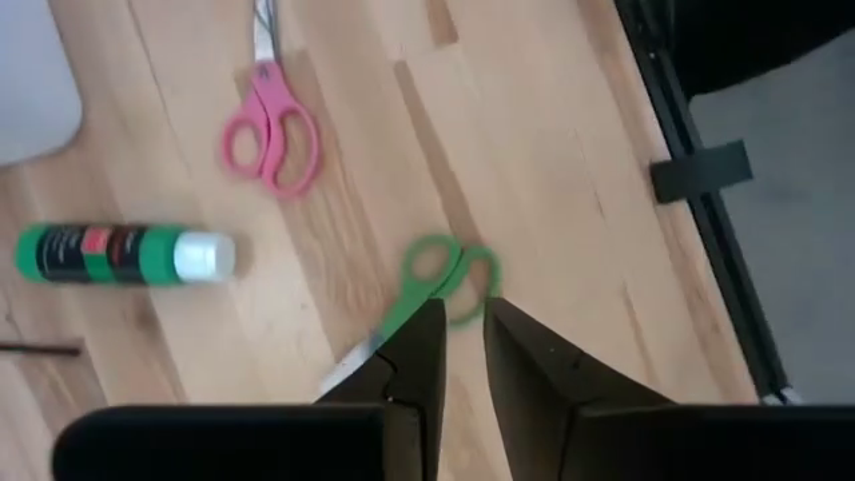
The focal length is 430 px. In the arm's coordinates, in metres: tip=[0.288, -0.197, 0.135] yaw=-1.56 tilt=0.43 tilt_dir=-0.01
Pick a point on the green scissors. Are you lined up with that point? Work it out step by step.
Green scissors: pixel (420, 289)
Where the gripper would land: (446, 297)
Offset right in the image ≈ -0.015 m
Offset up in the image ≈ 0.005 m
Image right, in the arm's axes = (cos(yaw), sin(yaw)) = (cos(-1.56), sin(-1.56)) = (0.011, -1.000)
Image up, in the arm's axes = (-sin(yaw), cos(yaw)) = (1.000, 0.011)
Move = offset right · image right + offset up · image up = -0.015 · (0.011, -1.000) + 0.005 · (1.000, 0.011) = (0.005, 0.015) m
Target = tip + move = (0.288, -0.197) + (0.005, 0.015) = (0.293, -0.182) m
Distance to move = √(0.005² + 0.015²) = 0.016 m
Lined up (within 0.02 m)? 0.016 < 0.02, so yes
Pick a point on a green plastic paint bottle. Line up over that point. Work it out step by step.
Green plastic paint bottle: pixel (67, 253)
Where the gripper would land: (446, 297)
Offset right in the image ≈ -0.191 m
Offset up in the image ≈ 0.025 m
Image right, in the arm's axes = (cos(yaw), sin(yaw)) = (cos(-1.56), sin(-1.56)) = (0.011, -1.000)
Image up, in the arm's axes = (-sin(yaw), cos(yaw)) = (1.000, 0.011)
Move = offset right · image right + offset up · image up = -0.191 · (0.011, -1.000) + 0.025 · (1.000, 0.011) = (0.023, 0.191) m
Target = tip + move = (0.288, -0.197) + (0.023, 0.191) = (0.311, -0.006) m
Distance to move = √(0.023² + 0.191²) = 0.192 m
Lined up to begin with (within 0.02 m)? 0.192 ≥ 0.02, so no
